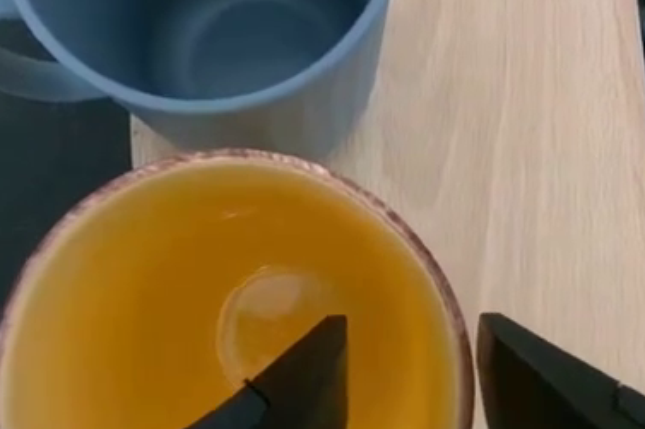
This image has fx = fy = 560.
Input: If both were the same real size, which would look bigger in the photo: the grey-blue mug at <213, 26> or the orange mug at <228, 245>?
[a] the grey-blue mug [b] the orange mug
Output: [b]
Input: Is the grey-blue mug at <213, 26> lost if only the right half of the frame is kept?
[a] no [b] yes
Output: [b]
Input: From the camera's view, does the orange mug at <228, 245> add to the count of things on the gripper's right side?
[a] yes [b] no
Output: [b]
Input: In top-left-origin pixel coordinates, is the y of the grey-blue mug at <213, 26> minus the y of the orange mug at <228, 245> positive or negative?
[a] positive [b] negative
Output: [b]
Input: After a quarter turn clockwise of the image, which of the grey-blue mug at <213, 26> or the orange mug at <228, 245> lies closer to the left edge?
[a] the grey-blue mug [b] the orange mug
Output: [b]
